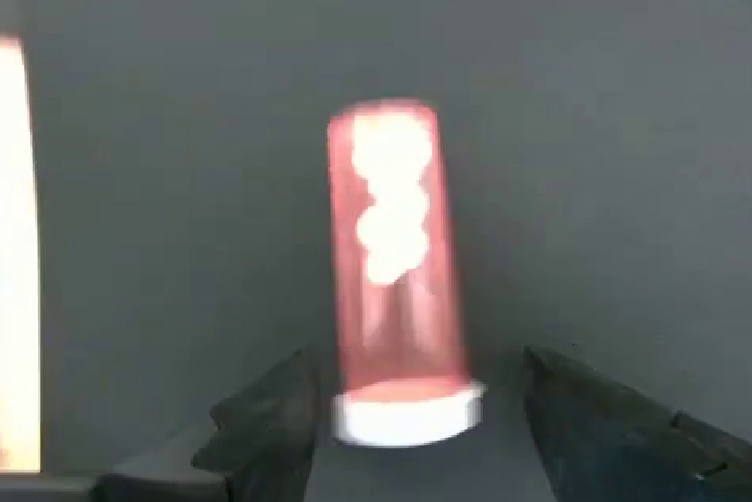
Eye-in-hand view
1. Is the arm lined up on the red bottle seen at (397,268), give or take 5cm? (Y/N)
Y
